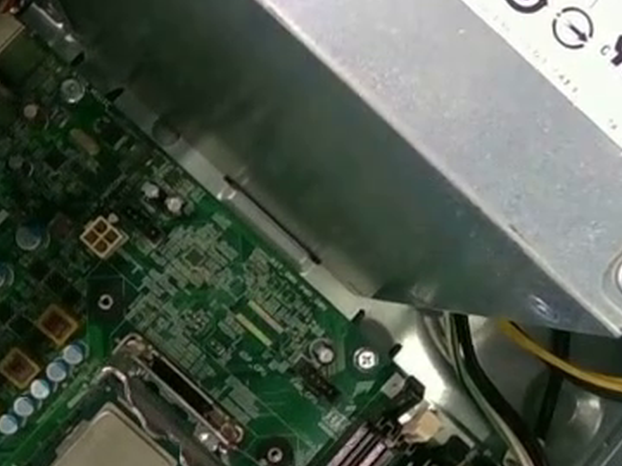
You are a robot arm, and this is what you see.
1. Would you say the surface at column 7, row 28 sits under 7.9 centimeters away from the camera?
nope
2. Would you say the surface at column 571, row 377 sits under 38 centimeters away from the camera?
yep
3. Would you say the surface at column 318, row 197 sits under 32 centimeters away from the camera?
yep
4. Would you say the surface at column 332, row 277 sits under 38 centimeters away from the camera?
yep
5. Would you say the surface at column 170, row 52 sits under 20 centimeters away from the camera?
yep
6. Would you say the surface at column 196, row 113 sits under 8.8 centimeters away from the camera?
nope
